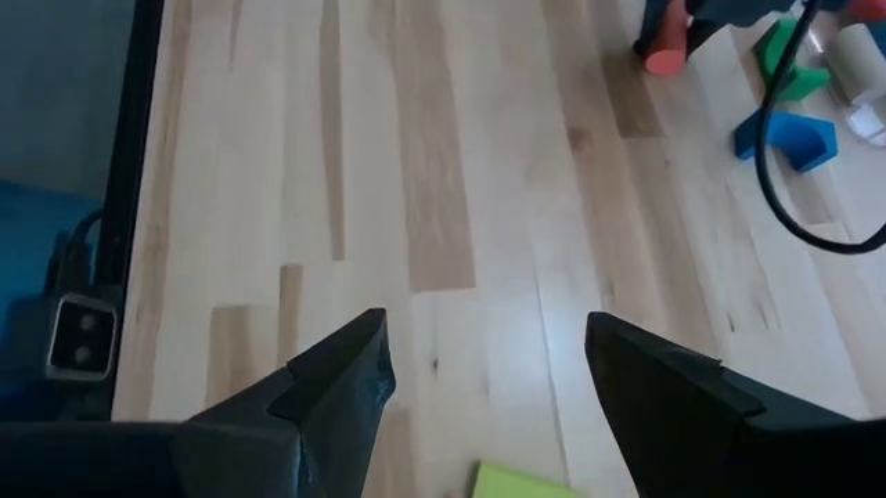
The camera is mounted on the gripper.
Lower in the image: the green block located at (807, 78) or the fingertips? the fingertips
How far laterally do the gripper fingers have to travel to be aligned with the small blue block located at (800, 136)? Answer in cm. right 26.6 centimetres
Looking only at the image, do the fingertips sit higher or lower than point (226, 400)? higher
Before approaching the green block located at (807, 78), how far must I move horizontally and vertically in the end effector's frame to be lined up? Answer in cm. right 28.2 centimetres and up 6.1 centimetres
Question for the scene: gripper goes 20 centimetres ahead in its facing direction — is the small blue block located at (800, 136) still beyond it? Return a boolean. true
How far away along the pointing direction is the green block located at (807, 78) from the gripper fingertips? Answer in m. 0.297 metres
